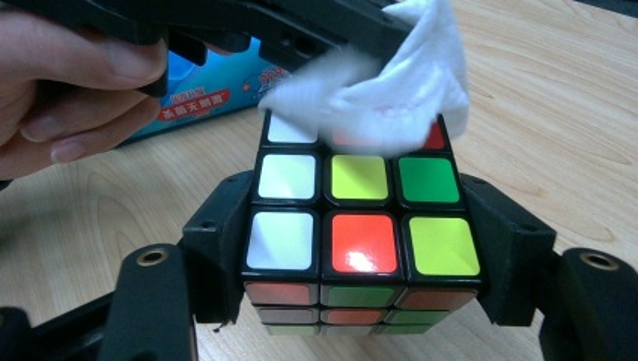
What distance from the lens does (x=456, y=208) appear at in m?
0.08

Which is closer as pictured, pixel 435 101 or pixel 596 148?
pixel 435 101

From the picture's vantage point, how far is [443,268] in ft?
0.25

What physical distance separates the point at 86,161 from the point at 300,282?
26.2 centimetres

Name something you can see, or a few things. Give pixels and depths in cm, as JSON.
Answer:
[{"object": "white tissue", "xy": [376, 83], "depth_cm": 8.1}, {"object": "colour cube", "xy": [358, 226], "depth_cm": 8.1}]

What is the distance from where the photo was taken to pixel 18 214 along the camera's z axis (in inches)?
9.15

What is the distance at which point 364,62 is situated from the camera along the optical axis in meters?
0.08

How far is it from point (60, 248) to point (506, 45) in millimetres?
397

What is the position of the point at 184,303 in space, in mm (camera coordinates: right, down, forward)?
(-22, 21, 54)

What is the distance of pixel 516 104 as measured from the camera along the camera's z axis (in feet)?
0.84

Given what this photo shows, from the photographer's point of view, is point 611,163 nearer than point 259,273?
No

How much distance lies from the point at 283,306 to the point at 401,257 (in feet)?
0.11

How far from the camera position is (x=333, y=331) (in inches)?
4.08

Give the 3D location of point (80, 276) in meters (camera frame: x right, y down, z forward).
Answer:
(-0.146, 0.059, 0.199)

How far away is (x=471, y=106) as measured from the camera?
265mm

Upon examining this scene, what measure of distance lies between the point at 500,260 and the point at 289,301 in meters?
0.05

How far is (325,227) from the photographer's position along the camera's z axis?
81 millimetres

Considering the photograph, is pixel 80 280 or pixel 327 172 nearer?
pixel 327 172
